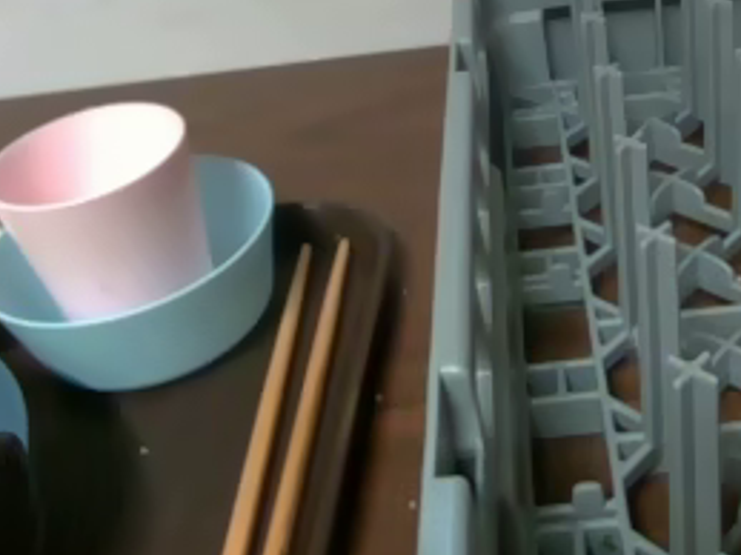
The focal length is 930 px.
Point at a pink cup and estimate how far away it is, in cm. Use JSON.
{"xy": [70, 221], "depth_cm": 32.4}
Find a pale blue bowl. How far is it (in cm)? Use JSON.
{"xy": [153, 344], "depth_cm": 34.5}
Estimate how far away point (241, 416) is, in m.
0.344
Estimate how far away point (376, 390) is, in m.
0.347
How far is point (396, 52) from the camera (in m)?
0.621
